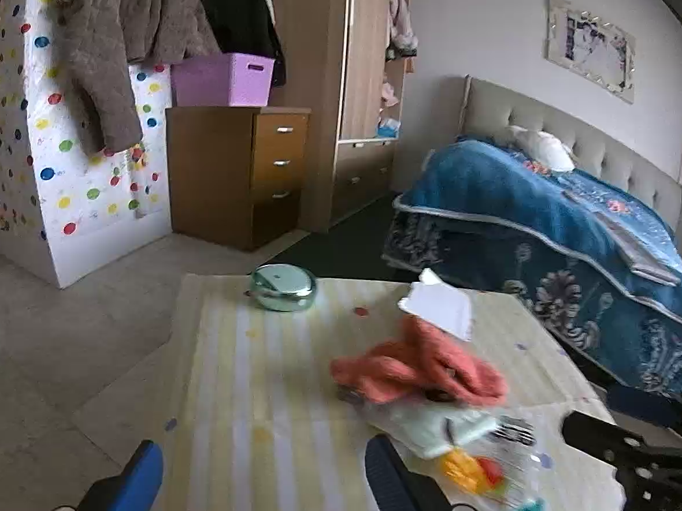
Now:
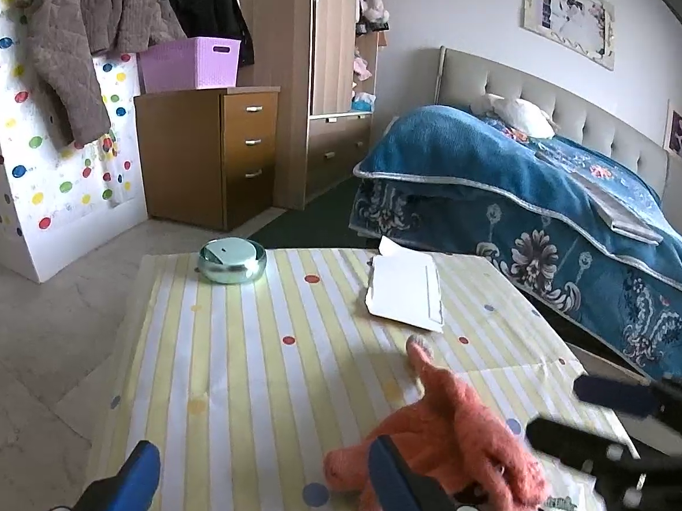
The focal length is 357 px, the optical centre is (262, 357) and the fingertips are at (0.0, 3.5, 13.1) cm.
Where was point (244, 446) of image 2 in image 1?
[310, 477]
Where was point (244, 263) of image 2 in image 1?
[297, 291]
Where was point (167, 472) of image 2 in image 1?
[236, 498]
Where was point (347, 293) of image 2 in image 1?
[393, 327]
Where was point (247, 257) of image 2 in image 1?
[300, 285]
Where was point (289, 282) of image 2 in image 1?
[339, 313]
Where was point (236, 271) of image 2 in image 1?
[289, 299]
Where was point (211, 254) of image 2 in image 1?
[264, 280]
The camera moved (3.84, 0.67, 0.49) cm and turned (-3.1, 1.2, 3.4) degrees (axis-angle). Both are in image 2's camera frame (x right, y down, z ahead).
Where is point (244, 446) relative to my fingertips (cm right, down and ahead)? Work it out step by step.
In image 1: (310, 477)
Lens distortion: small
With the camera's turn undone = (310, 477) rotated by (3.1, -1.2, -3.4) degrees = (308, 453)
Disparity in x = 308 − 244 = 64 px
Pixels from centre = 308 − 262 = 46 px
Depth = (focal length × move right − pixels from centre × move ahead) ÷ disparity = (357 × 3.84 − 46 × 0.49) ÷ 64 = (1370.88 − 22.54) ÷ 64 = 1348.34 ÷ 64 = 21.1 cm
Right of the camera = (x − centre x) × depth ÷ focal length = (244 − 262) × 21.1 ÷ 357 = -1.1 cm
Down from the camera = (y − centre y) × depth ÷ focal length = (446 − 357) × 21.1 ÷ 357 = 5.3 cm
Offset = (right, down, depth) − fingertips = (-1.1, 5.3, 21.1) − (0.0, 3.5, 13.1) = (-1.1, 1.8, 8.0) cm
If I closed now, would that point be between the fingertips? no
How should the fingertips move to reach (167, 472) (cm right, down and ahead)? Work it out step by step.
In image 1: (236, 498)
Lens distortion: small
With the camera's turn undone = (236, 498) rotated by (3.1, -1.2, -3.4) degrees = (237, 478)
Disparity in x = 237 − 167 = 70 px
Pixels from centre = 237 − 262 = -25 px
Depth = (focal length × move right − pixels from centre × move ahead) ÷ disparity = (357 × 3.84 − (-25) × 0.49) ÷ 70 = (1370.88 − (-12.25)) ÷ 70 = 1383.13 ÷ 70 = 19.8 cm
Right of the camera ≈ -5.6 cm
Down from the camera ≈ 6.8 cm
Offset = (right, down, depth) − fingertips = (-5.6, 6.8, 19.8) − (0.0, 3.5, 13.1) = (-5.6, 3.3, 6.7) cm
If I closed now, would that point be between the fingertips? no
